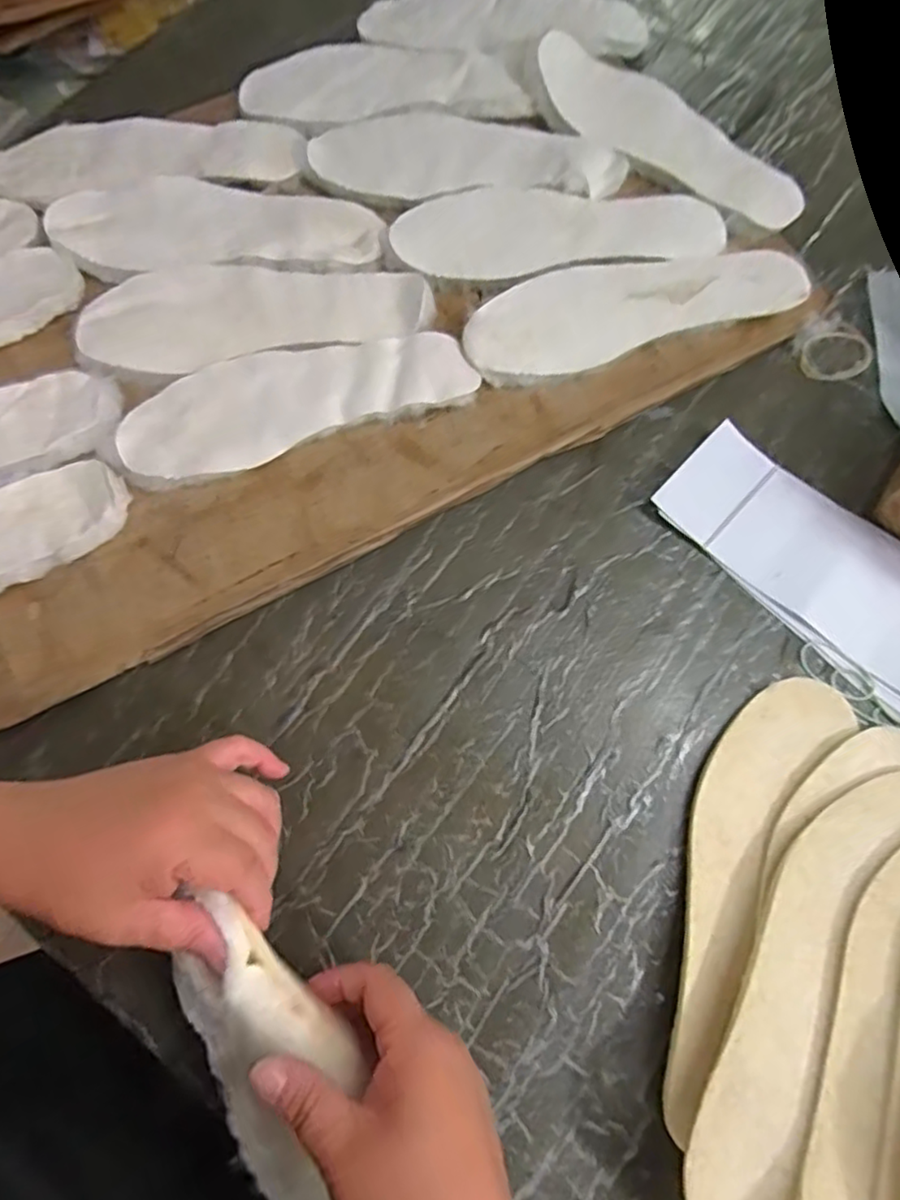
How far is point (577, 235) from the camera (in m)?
0.52
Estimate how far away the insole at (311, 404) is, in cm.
48.2
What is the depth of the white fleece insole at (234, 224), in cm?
53.6
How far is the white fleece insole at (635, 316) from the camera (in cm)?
50.5
